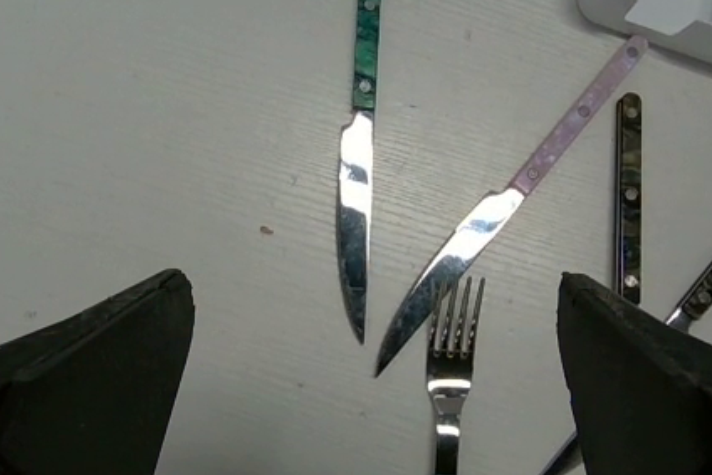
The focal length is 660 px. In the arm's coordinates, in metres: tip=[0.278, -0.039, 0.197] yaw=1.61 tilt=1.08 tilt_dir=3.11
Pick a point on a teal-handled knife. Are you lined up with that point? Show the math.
Teal-handled knife: pixel (358, 135)
Spot straight below the gripper: (336, 315)
Gap right in the image ~ 0.009 m
Gap up in the image ~ 0.094 m
Image right, in the arm's axes = (cos(yaw), sin(yaw)) = (cos(1.61), sin(1.61)) = (-0.039, 0.999)
Image up, in the arm's axes = (-sin(yaw), cos(yaw)) = (-0.999, -0.039)
Move = gap right * image right + gap up * image up = 0.009 * (-0.039, 0.999) + 0.094 * (-0.999, -0.039) = (-0.094, 0.005) m
New position = tip + move = (0.278, -0.039) + (-0.094, 0.005) = (0.184, -0.034) m
Distance to move = sqrt((-0.094)**2 + 0.005**2) = 0.094 m
Lined up (within 0.02 m)? 0.094 >= 0.02, so no
